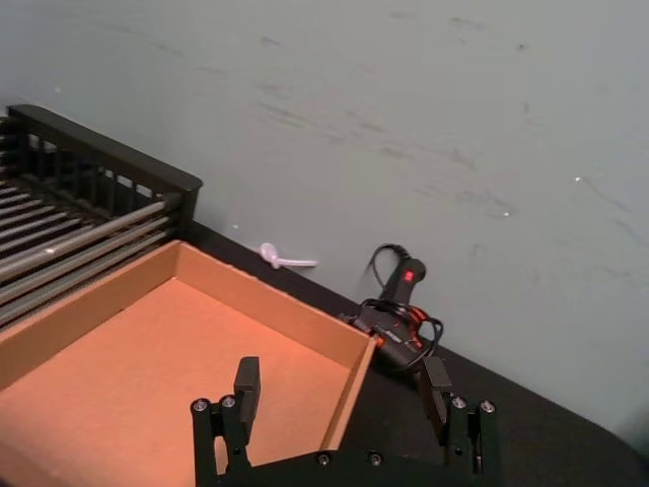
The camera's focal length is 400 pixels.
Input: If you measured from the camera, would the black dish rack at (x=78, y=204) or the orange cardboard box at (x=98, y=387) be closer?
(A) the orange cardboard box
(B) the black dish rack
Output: (A)
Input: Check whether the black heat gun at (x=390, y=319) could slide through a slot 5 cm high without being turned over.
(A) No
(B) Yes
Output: (A)
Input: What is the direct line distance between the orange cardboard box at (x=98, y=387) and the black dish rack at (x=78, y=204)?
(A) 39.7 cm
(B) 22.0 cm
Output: (B)
